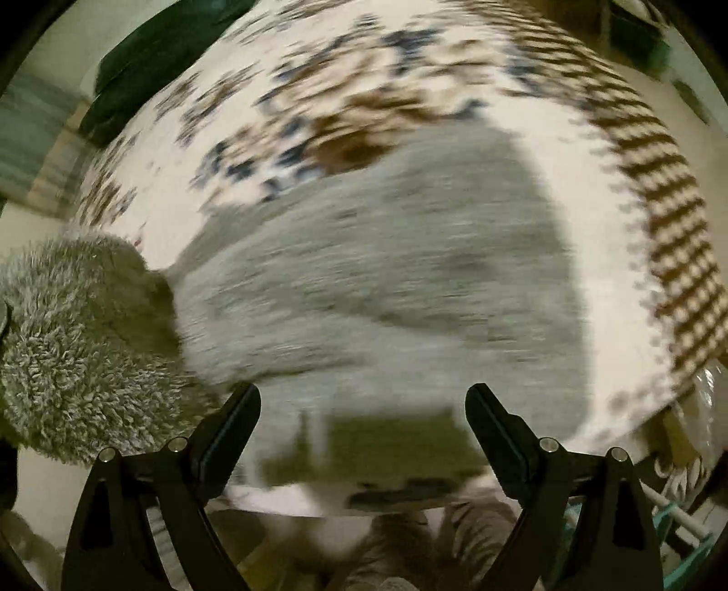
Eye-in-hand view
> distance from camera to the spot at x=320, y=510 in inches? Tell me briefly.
Roughly 7.0 inches.
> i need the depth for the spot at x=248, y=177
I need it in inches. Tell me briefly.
Depth: 9.9 inches.
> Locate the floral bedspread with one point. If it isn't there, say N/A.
x=319, y=81
